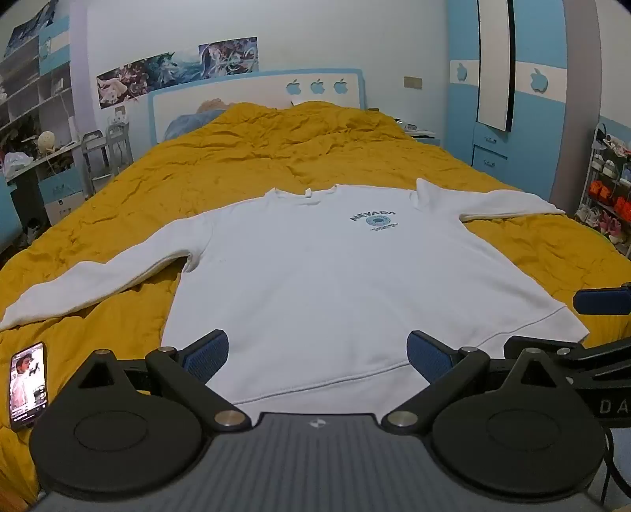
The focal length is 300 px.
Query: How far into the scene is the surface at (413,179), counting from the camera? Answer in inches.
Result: That's 29.8 in.
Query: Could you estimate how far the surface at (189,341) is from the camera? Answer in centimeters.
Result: About 28.1 cm from the camera.
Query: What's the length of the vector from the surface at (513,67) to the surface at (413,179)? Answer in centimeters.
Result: Just about 150.4 cm.
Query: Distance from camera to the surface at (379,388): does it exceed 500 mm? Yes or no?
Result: no
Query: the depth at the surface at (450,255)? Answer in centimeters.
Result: Depth: 42.6 cm.
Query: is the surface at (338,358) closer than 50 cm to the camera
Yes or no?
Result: yes
